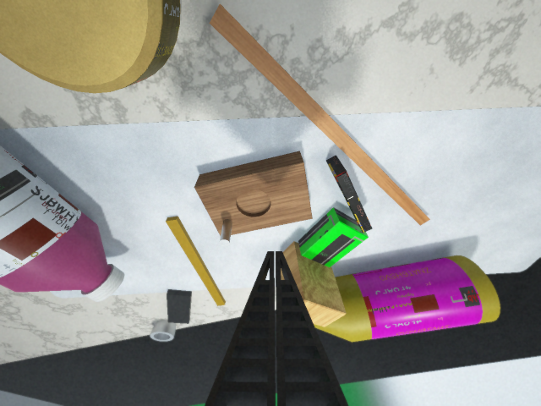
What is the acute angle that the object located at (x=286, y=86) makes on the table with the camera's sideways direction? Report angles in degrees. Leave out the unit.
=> 41
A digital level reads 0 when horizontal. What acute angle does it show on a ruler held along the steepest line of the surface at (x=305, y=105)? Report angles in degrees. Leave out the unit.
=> 0
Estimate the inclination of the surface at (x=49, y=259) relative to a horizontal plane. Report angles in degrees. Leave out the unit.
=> 49
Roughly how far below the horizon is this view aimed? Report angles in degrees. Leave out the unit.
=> 53
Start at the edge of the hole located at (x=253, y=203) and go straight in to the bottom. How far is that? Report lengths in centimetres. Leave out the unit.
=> 0.4
